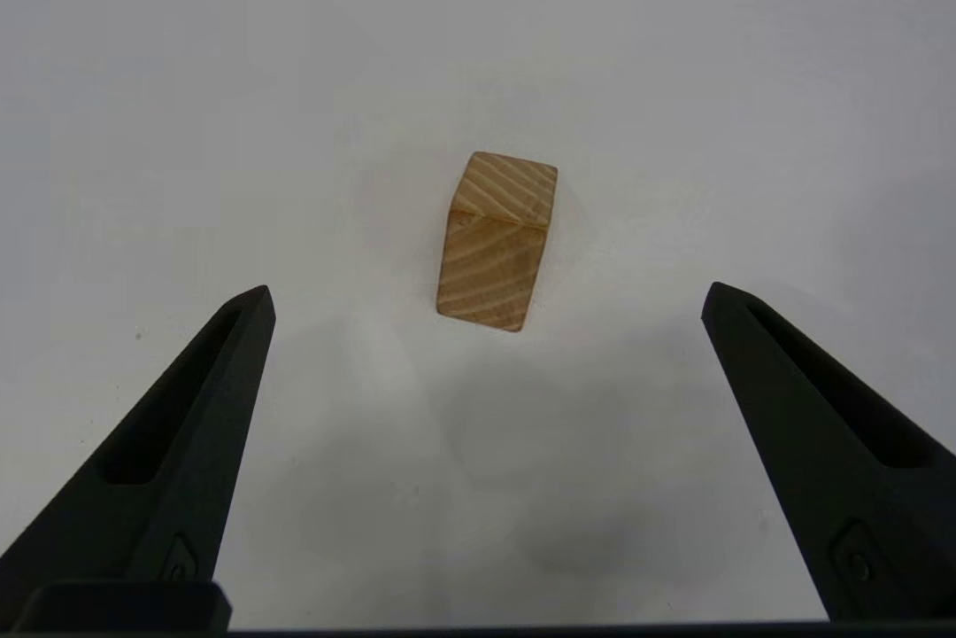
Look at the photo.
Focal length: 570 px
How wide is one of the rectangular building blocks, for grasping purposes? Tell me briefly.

One of the rectangular building blocks measures 0.025 m across.

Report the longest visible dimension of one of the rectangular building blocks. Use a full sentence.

The estimated length of one of the rectangular building blocks is 0.046 m.

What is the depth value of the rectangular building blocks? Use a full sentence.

Seen from the camera, the rectangular building blocks lies at a depth of 0.140 m.

